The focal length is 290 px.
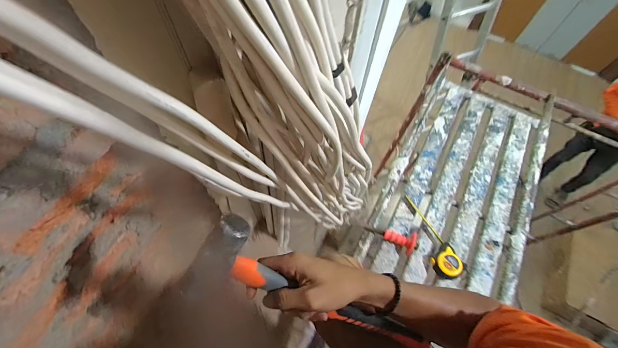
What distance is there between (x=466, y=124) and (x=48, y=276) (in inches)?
53.05

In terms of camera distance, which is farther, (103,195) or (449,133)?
(449,133)

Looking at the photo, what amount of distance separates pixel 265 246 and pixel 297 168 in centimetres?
66.2

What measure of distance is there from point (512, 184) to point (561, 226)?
1.58 m

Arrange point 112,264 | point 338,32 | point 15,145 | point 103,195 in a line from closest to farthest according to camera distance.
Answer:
point 15,145 < point 103,195 < point 338,32 < point 112,264

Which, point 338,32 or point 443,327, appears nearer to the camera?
point 443,327

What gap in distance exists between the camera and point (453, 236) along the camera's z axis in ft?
3.25

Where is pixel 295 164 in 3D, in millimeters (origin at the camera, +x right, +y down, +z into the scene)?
(-19, -13, 419)

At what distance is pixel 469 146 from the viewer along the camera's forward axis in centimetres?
114.9

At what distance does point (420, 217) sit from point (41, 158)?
0.97 meters

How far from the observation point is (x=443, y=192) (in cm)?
105.3

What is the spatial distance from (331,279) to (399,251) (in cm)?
67.1

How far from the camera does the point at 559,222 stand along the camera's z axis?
87.68 inches

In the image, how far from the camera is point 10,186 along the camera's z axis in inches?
10.97

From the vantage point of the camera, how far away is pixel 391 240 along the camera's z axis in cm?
93.4

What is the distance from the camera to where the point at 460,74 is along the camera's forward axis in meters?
2.04

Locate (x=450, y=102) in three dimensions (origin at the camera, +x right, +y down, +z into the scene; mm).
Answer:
(602, -304, 1233)

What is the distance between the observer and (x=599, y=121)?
1463mm

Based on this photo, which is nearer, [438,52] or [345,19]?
[345,19]

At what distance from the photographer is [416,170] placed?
3.531ft

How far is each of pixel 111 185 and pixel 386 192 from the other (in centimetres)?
82.3

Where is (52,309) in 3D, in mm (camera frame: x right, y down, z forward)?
(-411, 218, 463)

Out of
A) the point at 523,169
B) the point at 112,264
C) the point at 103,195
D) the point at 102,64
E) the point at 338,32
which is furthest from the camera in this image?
the point at 523,169
